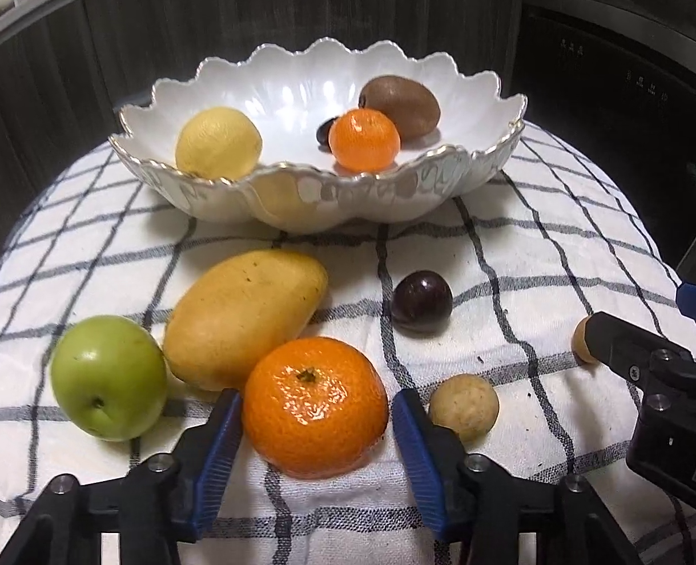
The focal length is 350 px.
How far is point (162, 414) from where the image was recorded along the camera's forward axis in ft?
0.401

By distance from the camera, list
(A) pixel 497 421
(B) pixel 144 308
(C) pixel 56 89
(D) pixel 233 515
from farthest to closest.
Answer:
(C) pixel 56 89 > (B) pixel 144 308 > (A) pixel 497 421 > (D) pixel 233 515

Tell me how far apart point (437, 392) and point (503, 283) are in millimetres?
88

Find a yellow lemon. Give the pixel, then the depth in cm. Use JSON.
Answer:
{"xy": [218, 143], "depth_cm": 18.3}

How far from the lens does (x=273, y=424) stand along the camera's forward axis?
0.095 m

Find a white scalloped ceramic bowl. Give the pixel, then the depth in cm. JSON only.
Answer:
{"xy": [220, 193], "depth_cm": 14.1}

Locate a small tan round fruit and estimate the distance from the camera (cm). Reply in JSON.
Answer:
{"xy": [463, 406], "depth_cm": 11.1}

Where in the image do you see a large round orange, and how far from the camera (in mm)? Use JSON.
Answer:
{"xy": [315, 406], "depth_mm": 95}

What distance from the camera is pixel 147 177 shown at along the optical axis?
14.6 centimetres

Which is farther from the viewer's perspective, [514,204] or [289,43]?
[289,43]

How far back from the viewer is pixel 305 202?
0.140 meters

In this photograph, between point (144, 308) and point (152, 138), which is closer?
point (144, 308)

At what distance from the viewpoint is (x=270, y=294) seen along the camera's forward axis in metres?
0.130

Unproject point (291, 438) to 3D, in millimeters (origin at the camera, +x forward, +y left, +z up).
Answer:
(93, 16, -45)

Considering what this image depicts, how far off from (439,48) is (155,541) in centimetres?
91.7

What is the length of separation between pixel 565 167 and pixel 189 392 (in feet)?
1.168

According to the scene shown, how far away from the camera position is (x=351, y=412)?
97mm

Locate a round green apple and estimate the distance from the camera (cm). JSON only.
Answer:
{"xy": [109, 377], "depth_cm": 9.4}

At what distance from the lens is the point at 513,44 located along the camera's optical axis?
64.2cm

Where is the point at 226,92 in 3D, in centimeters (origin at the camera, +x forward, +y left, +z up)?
(28.4, 11.1, 18.3)

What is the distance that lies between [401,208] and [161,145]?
7.20 inches

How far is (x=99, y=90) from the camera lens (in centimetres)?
60.8

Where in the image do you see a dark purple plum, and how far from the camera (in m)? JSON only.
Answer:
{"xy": [421, 300], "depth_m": 0.146}
